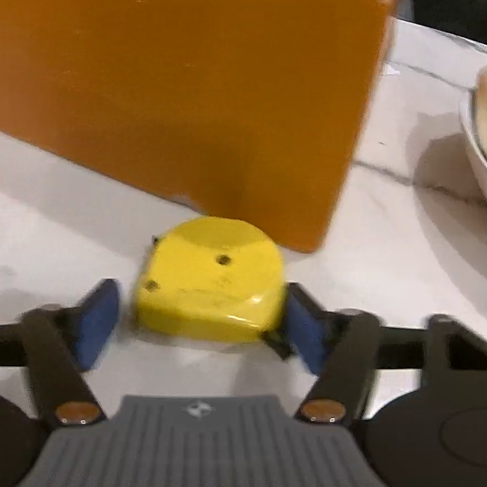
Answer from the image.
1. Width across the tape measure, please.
4.7 centimeters
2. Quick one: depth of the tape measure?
13.3 centimeters
